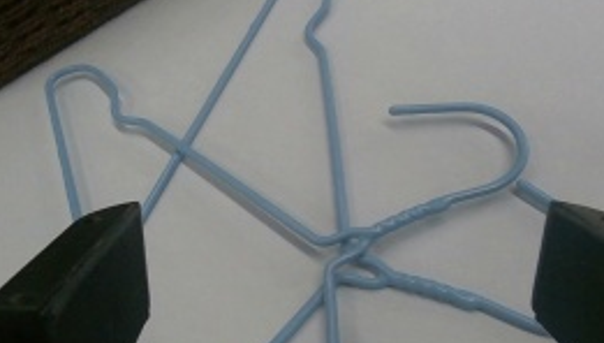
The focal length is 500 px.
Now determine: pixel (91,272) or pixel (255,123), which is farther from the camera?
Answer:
pixel (255,123)
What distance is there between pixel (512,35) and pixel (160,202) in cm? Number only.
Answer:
19.5
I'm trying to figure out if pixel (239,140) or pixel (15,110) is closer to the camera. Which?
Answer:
pixel (239,140)
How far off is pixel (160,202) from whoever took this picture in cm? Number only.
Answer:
24.1
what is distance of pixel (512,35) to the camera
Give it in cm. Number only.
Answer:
26.1
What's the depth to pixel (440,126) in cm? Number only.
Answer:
23.6
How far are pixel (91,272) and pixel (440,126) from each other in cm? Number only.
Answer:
19.1
